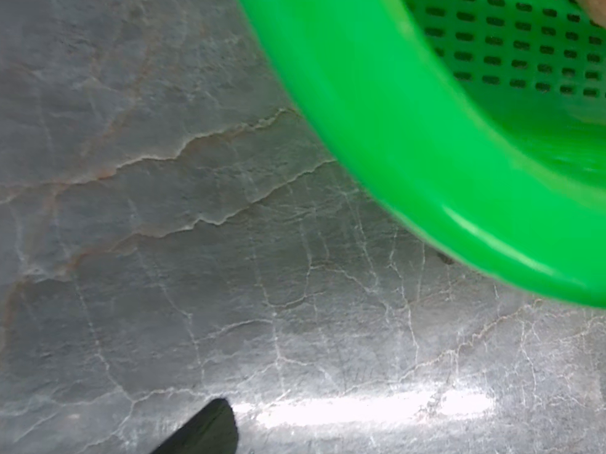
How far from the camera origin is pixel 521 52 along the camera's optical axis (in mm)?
134

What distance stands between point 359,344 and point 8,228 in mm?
101

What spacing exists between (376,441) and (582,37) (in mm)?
163

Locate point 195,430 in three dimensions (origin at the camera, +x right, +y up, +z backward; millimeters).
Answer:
(-20, -39, -99)

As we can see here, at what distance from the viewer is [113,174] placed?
13.3 cm

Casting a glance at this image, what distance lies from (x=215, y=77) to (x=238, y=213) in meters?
0.038

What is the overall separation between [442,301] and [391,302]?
0.020m

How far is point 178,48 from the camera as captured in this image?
0.425 ft

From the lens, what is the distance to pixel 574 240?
0.047m

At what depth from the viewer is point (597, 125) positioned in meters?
0.140

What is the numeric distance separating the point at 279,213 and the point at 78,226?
0.052m

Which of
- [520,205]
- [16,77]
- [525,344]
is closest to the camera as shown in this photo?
[520,205]

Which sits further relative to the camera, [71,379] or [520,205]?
[71,379]

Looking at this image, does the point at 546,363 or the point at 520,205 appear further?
the point at 546,363

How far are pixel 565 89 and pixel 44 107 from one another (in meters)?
0.169

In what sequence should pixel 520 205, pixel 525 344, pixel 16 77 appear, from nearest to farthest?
pixel 520 205
pixel 16 77
pixel 525 344

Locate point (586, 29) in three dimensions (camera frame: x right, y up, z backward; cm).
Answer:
(11.0, 7.3, -13.4)

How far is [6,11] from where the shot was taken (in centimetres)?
12.6

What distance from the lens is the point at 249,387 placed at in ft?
0.474

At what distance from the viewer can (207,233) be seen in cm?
13.7

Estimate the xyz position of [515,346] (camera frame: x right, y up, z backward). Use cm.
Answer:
(8.5, -4.6, -15.4)

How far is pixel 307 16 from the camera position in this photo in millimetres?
42

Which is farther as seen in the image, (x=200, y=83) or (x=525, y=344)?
(x=525, y=344)
